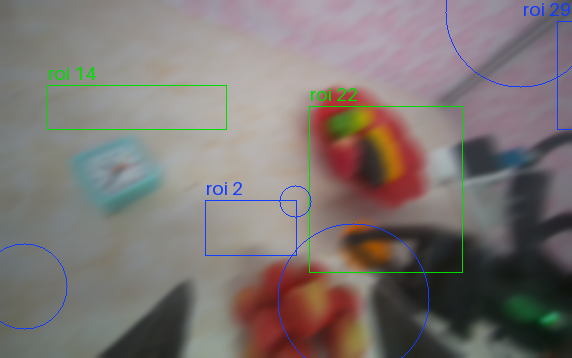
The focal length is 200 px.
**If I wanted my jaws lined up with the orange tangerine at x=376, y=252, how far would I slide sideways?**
Right by 10.4 cm

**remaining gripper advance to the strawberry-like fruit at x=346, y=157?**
26.0 cm

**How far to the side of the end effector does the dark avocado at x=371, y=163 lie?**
Right by 17.1 cm

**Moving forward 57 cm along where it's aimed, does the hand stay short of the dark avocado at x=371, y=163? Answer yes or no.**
No

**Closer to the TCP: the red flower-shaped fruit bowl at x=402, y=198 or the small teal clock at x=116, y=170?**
The small teal clock

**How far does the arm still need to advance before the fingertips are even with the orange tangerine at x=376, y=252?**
9.3 cm

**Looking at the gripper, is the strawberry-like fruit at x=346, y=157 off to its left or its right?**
Right

